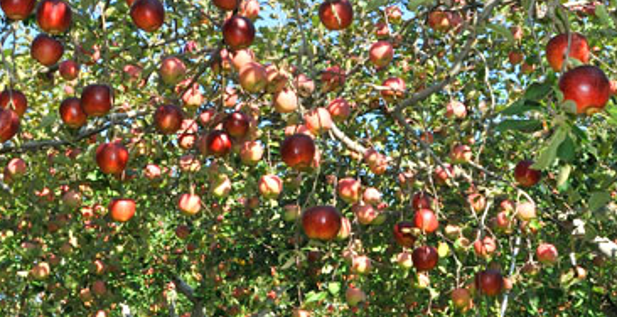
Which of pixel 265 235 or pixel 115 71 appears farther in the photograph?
pixel 265 235

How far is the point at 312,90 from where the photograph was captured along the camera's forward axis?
9.89 ft

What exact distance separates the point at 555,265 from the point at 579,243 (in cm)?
50

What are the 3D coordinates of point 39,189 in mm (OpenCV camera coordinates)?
(-1901, 220, 4943)

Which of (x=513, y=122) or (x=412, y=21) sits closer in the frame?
(x=513, y=122)

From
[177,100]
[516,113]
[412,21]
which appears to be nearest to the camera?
[516,113]

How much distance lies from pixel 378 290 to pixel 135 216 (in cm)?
229

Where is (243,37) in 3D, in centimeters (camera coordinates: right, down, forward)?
(-23, -42, 253)

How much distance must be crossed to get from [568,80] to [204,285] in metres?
5.94

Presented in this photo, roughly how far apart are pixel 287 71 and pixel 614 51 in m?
2.33

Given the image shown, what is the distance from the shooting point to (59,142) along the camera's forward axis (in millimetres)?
3637

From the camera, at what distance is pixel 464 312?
445cm

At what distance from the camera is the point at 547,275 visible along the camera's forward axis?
6714 mm

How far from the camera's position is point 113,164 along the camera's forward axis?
307cm

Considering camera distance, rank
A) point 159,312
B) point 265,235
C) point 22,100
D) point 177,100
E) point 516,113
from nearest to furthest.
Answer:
point 516,113 → point 22,100 → point 177,100 → point 265,235 → point 159,312

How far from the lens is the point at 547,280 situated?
6673 mm

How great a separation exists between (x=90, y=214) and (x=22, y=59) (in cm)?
235

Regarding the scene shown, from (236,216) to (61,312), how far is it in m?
2.13

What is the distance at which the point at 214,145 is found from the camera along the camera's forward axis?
2.99 meters

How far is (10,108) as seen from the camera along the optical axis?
111 inches

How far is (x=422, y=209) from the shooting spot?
393cm

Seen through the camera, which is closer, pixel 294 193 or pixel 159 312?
pixel 294 193

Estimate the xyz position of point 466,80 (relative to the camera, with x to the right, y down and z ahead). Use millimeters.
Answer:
(1124, -562, 5365)
